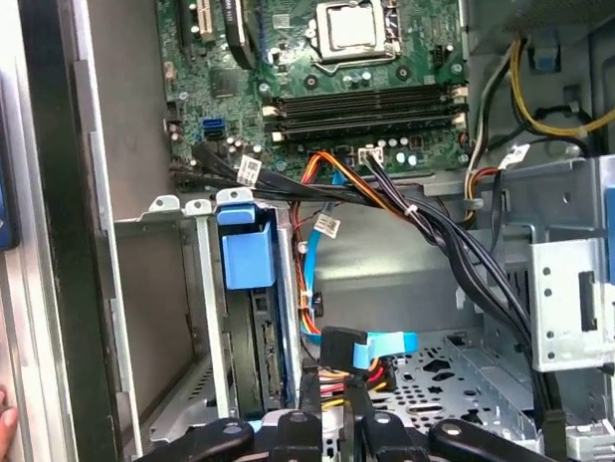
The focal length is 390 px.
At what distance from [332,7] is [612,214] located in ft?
0.821

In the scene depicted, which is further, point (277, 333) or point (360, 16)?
point (360, 16)

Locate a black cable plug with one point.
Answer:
(341, 346)

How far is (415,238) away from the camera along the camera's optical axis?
34.3cm

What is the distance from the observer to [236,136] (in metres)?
0.323

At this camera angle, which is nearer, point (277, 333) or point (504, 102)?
point (277, 333)

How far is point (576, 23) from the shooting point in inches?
11.16

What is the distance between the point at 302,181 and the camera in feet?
0.925

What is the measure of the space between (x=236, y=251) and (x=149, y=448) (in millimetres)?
105

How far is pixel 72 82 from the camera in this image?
0.171m

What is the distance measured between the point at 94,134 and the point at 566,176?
0.230m

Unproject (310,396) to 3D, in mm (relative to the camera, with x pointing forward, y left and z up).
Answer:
(142, -1, -60)

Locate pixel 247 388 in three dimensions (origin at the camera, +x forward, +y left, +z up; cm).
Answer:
(19.5, 3.0, -7.9)

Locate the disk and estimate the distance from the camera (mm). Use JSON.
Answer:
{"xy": [262, 342], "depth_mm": 194}

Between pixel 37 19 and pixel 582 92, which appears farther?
pixel 582 92

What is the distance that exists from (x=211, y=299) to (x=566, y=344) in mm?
169

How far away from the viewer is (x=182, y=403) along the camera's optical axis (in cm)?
23.3

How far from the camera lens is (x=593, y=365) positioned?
0.594 feet

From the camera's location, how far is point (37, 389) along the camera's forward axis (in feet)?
1.176
